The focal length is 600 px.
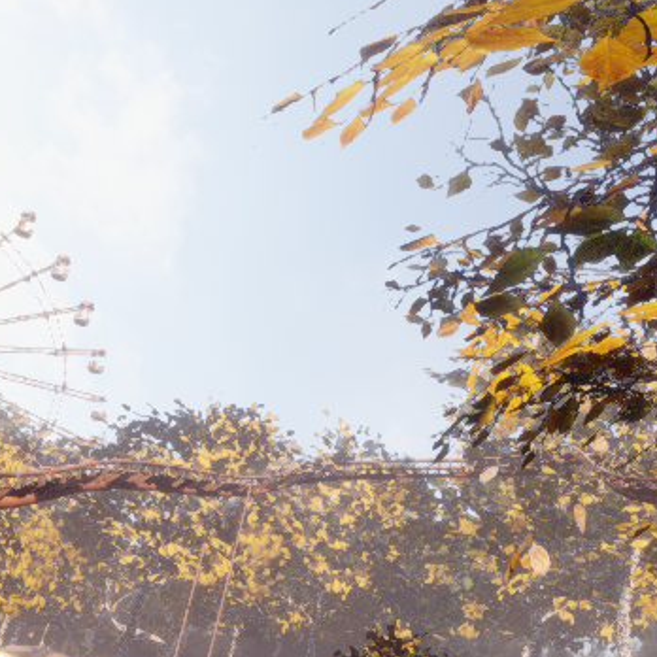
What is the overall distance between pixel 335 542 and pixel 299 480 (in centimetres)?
2896

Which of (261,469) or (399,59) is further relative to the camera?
(261,469)

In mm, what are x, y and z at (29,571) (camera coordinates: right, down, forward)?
(-21839, 17941, 42017)

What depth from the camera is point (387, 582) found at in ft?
202

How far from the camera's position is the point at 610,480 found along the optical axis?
2814cm

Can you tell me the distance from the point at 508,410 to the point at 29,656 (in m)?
26.4

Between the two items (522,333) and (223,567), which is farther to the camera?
(223,567)

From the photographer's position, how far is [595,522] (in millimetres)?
51166

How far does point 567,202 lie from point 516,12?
3.97m

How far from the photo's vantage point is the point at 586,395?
642cm

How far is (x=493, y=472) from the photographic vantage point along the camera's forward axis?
696 cm

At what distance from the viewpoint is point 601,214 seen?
4.77m

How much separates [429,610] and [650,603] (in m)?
27.8

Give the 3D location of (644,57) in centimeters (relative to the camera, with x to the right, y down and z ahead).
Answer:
(147, -120, 303)

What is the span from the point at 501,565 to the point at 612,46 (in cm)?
5048

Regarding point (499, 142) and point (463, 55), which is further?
point (499, 142)

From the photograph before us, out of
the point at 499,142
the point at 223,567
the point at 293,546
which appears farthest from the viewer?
the point at 293,546

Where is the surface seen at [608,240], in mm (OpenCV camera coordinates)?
(2086, -597, 4627)

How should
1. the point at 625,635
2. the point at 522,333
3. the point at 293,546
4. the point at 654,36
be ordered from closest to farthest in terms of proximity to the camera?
the point at 654,36
the point at 522,333
the point at 625,635
the point at 293,546

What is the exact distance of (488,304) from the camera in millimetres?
4901

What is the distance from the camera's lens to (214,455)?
58587 millimetres

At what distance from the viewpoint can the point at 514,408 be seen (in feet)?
22.6

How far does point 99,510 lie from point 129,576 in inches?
455
